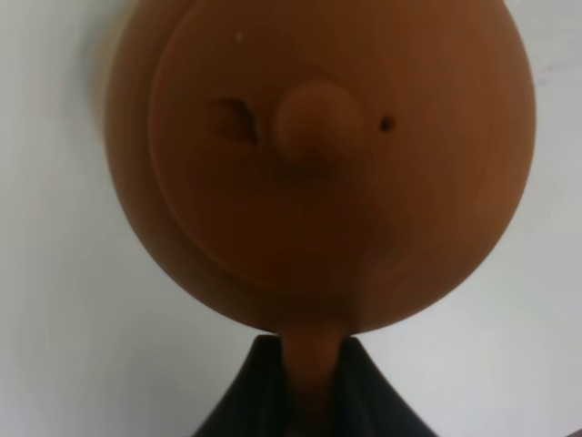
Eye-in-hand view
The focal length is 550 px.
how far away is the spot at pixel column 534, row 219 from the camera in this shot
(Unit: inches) About 9.5in.
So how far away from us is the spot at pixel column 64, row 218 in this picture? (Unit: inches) About 9.5in.
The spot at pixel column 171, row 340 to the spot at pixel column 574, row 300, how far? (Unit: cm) About 17.8cm.
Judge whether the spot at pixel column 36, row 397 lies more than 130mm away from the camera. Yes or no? Yes.
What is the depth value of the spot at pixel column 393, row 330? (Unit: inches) About 9.7in.
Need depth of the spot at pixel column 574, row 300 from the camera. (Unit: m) About 0.244m.
